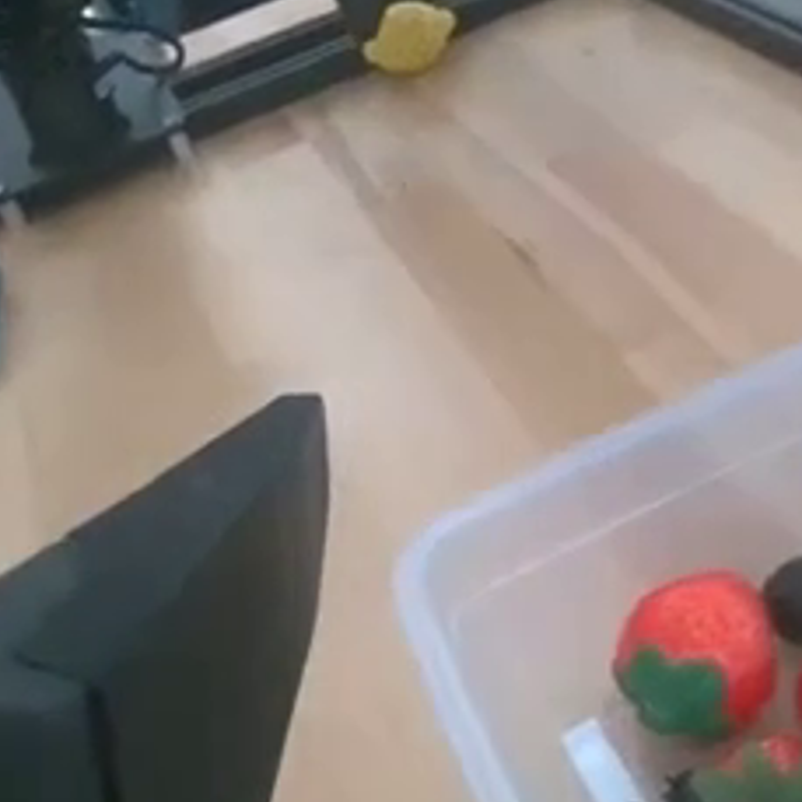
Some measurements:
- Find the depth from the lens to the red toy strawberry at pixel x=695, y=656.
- 30.3 cm
